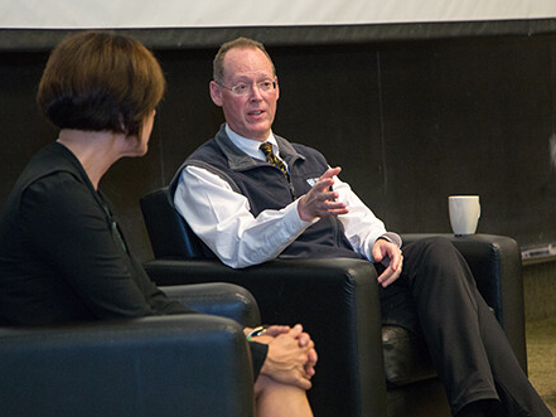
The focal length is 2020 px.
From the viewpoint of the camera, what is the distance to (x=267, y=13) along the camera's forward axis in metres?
7.19

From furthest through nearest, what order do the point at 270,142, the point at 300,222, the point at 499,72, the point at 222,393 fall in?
1. the point at 499,72
2. the point at 270,142
3. the point at 300,222
4. the point at 222,393

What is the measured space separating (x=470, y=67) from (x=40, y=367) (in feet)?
21.7

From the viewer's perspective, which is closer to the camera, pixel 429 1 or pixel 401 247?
pixel 401 247

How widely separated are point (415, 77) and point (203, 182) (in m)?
4.12

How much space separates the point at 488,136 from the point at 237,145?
169 inches

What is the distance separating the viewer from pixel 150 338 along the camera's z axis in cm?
330

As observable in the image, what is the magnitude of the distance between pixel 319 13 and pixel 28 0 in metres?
1.61

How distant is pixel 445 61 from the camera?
9.52 m

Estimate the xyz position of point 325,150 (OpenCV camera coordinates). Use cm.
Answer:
(21, -25, 871)

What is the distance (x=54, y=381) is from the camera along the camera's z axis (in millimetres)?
3297

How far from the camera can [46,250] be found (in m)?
3.42

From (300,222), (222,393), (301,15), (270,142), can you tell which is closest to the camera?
(222,393)

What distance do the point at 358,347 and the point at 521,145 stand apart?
5.71 m

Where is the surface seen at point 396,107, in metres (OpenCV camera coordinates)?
(0.54, -0.46, 9.20)

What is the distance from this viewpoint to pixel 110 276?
3432 millimetres

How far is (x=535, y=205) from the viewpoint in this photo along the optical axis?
1020cm

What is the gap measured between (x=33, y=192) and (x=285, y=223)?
1.54 metres

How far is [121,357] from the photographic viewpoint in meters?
3.29

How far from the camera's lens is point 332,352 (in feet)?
15.1

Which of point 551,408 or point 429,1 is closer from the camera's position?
point 551,408

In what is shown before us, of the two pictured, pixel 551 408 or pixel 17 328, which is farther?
pixel 551 408

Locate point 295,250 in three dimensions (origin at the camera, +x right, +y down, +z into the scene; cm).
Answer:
(5, 11, 542)
